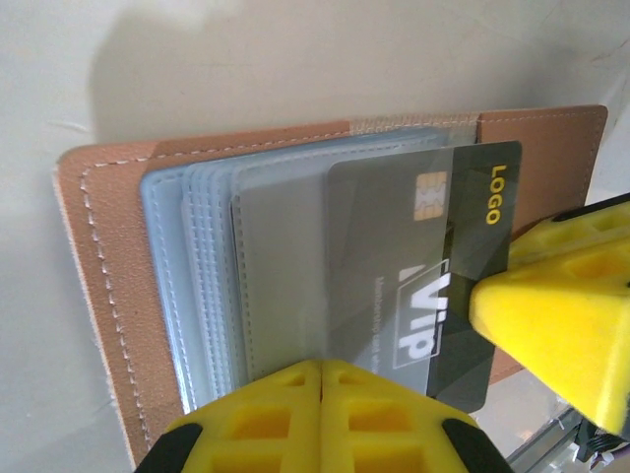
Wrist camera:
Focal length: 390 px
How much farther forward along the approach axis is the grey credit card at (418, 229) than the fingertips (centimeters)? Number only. 1.5
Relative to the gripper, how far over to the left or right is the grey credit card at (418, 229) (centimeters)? 2.3 to the right
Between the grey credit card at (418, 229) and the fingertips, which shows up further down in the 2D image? the fingertips
